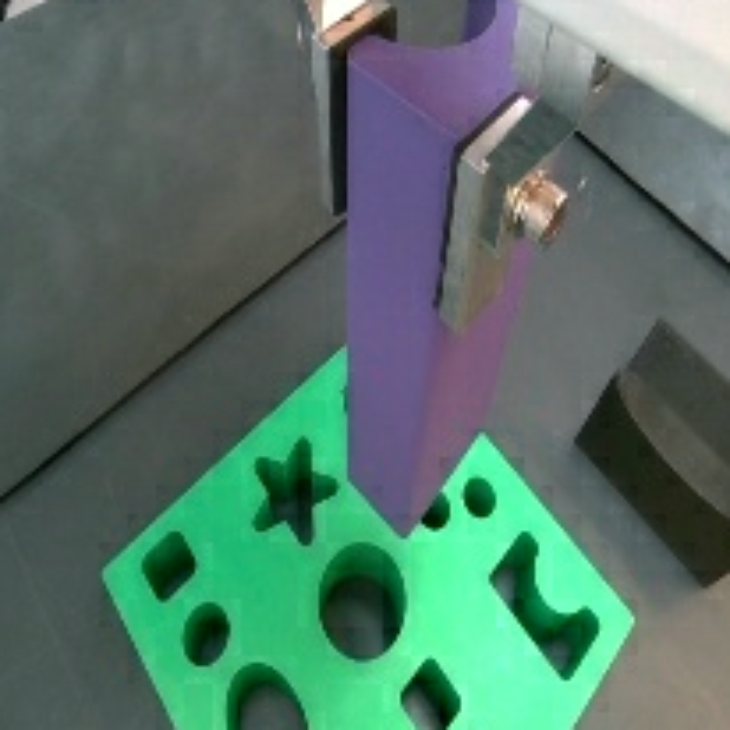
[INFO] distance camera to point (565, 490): 0.421 metres.
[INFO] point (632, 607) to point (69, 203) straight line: 0.458 metres.
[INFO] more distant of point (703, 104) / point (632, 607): Point (632, 607).
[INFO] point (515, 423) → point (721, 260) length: 0.268 metres.
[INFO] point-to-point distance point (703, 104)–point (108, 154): 0.428 metres.
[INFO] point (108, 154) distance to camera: 0.413 metres.
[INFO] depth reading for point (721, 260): 0.530 metres.
